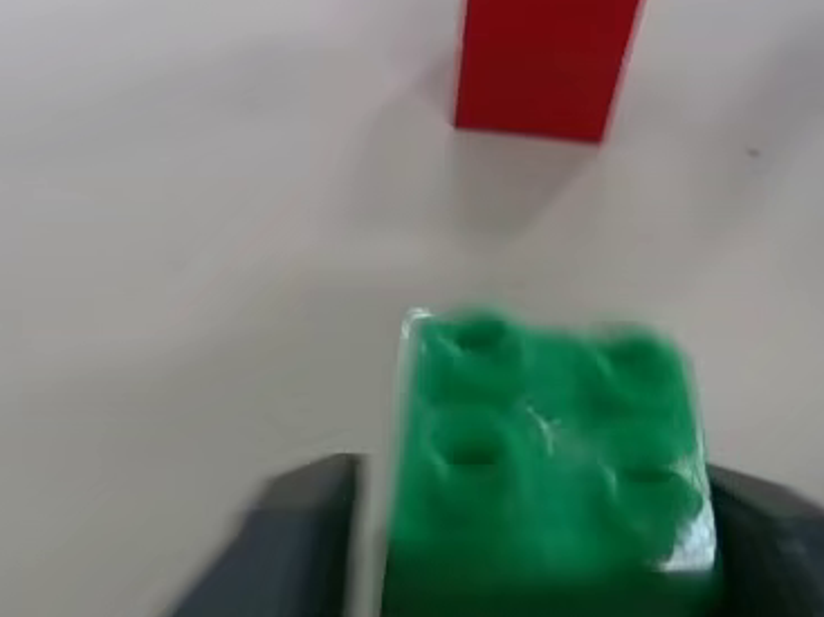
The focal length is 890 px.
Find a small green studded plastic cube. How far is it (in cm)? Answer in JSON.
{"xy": [551, 564], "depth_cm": 8.4}
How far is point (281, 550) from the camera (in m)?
0.079
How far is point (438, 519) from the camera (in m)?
0.085
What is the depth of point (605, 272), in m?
0.159
